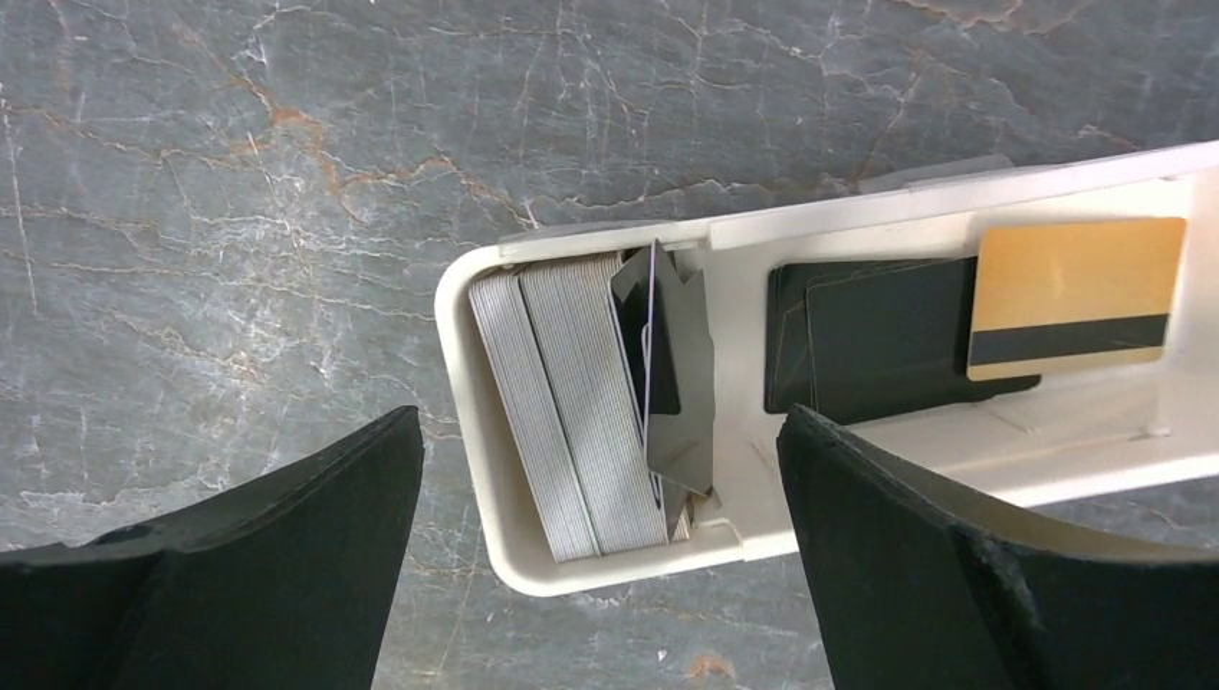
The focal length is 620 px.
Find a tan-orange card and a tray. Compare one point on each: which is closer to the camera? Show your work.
Tan-orange card: pixel (1074, 295), depth ≈ 22.2 cm
Tray: pixel (480, 403), depth ≈ 16.1 cm
Comparison: 16.1 < 22.2
Answer: tray
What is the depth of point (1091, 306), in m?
0.224
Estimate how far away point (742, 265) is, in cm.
21.3
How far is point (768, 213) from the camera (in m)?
0.154
